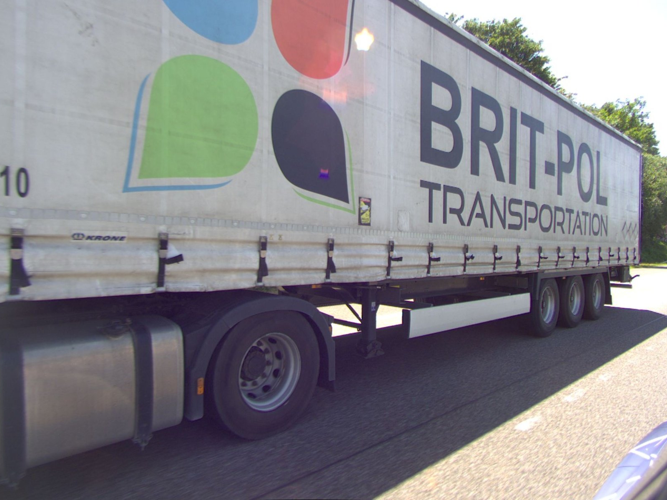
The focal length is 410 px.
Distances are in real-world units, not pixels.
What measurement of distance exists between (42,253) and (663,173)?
56.3 metres

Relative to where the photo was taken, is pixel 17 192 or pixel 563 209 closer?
pixel 17 192

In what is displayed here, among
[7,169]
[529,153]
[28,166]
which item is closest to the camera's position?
[7,169]

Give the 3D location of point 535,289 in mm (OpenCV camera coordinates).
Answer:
(3130, 590, 6616)

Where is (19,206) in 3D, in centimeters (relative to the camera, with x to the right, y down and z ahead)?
(-161, -22, 203)

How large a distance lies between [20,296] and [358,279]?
257cm

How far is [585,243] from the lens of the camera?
7.88 metres

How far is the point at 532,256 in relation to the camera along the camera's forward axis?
6.36m

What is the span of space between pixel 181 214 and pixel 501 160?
4.59 m

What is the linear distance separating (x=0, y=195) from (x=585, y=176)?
859 centimetres

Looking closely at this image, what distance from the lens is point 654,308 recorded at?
1036 centimetres

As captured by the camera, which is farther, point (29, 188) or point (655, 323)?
point (655, 323)

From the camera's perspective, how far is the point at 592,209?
809 centimetres

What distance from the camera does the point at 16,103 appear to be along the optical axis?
2.04 m

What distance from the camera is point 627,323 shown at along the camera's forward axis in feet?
27.2

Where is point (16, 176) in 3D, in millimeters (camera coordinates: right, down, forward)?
(-1629, -366, 2040)

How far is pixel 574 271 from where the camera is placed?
24.8ft

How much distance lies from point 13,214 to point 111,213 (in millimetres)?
450

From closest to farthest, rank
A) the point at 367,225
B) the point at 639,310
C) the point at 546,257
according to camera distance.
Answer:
the point at 367,225 → the point at 546,257 → the point at 639,310

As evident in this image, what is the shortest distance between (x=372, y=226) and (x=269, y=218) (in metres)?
1.09

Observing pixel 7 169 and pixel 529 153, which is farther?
pixel 529 153

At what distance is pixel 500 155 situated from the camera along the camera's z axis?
5.63 metres

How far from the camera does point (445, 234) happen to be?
4.70 meters
